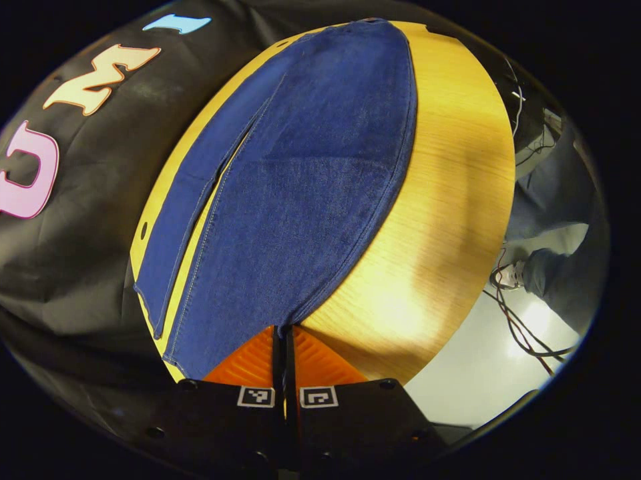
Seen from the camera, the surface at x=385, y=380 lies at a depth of 69 millimeters.
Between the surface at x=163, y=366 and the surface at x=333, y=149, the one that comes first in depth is the surface at x=333, y=149.
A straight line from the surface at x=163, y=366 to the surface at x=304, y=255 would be 804 millimeters long.
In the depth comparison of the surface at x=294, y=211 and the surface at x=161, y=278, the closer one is the surface at x=294, y=211.
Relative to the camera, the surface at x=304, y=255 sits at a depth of 152 millimeters.
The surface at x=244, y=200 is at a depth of 202 millimeters.
